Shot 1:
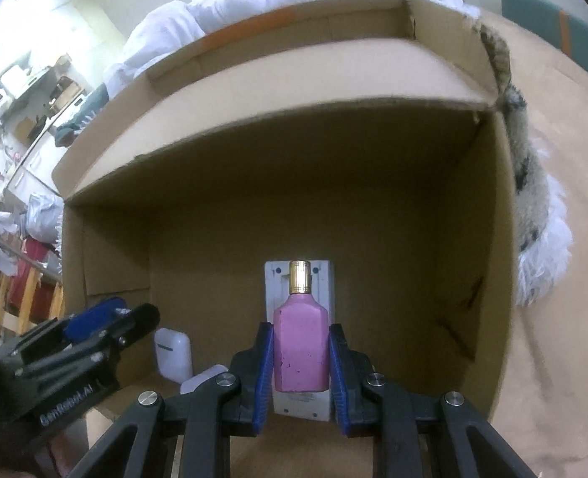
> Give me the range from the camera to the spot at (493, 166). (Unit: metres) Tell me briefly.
0.067 m from the camera.
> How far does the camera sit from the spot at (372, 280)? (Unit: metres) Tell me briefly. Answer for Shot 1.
Somewhere near 0.167 m.
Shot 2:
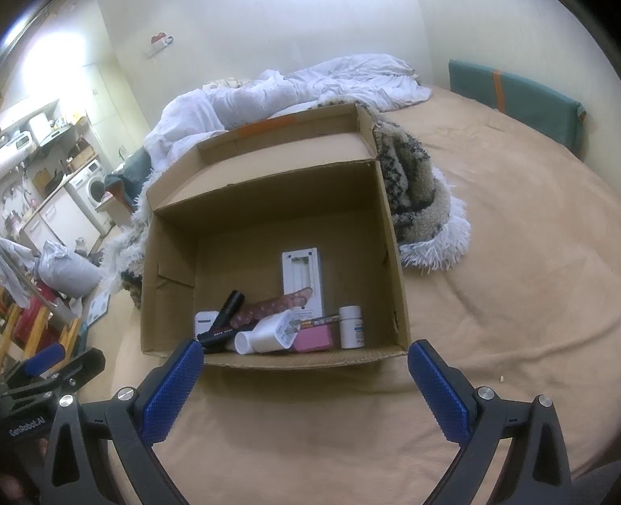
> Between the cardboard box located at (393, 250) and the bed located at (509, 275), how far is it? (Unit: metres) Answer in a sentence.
It's about 0.214 m.
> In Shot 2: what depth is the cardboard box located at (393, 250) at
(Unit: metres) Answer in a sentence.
The depth is 0.200 m.
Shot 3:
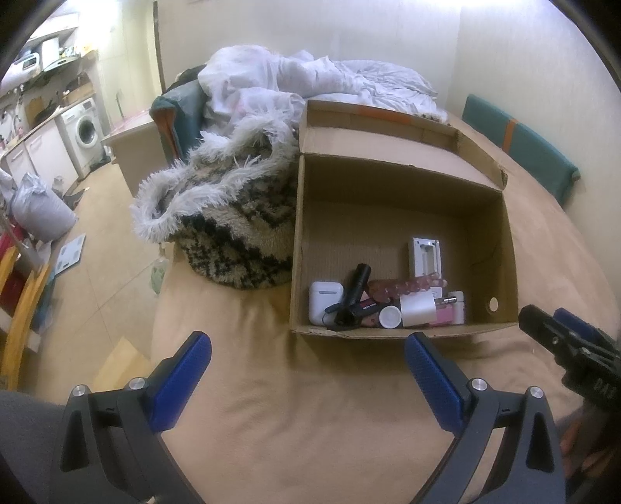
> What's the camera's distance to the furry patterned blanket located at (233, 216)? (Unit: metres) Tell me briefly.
Around 0.293 m.
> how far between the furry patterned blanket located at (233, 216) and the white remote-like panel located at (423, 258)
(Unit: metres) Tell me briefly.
roughly 0.261 m
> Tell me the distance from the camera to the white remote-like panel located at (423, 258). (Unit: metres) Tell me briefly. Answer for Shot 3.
Estimated at 0.303 m.
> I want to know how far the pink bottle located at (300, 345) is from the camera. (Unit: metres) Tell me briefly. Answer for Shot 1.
0.103 m or so.
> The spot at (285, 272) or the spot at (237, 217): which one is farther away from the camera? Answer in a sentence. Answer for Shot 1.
My answer is the spot at (237, 217).
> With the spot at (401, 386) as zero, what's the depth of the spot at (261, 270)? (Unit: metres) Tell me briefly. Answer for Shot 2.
Roughly 0.111 m.
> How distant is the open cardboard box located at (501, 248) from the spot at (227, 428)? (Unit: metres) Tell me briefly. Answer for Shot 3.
Around 0.408 m.
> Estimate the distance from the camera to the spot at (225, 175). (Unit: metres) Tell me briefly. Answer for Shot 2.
Approximately 0.294 m.
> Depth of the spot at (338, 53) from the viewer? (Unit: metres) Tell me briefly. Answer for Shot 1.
Roughly 0.134 m.
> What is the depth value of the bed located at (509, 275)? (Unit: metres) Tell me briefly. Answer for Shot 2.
0.256 m or so.
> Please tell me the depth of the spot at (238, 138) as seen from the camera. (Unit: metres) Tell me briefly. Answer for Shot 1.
About 0.101 m.
